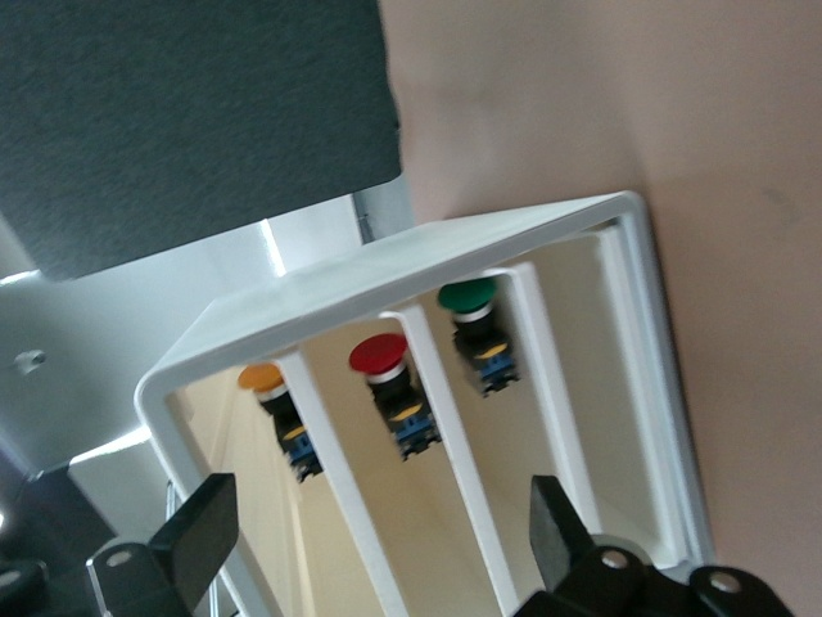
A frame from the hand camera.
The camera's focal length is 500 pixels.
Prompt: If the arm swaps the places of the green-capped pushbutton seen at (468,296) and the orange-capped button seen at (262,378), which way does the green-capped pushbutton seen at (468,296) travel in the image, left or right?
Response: left

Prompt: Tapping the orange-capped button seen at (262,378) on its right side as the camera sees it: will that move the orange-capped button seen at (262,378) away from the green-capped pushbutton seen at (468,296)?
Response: yes

